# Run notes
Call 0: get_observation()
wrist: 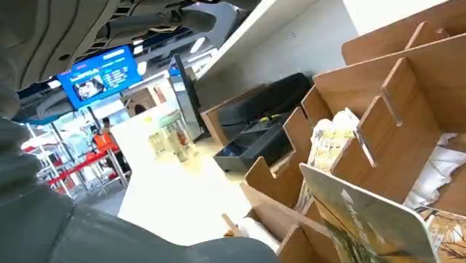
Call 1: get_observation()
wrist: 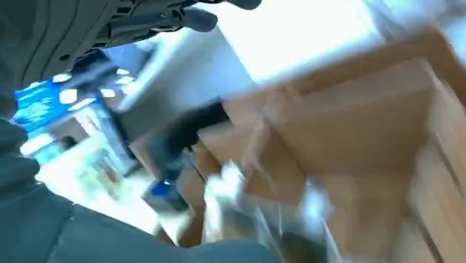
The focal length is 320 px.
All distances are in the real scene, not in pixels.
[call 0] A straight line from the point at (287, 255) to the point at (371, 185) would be 0.052 metres long.
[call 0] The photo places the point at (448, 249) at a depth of 0.120 metres.
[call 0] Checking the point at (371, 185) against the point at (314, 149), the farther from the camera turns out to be the point at (314, 149).
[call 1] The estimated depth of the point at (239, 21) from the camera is 0.328 metres.
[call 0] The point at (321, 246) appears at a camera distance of 0.136 metres.
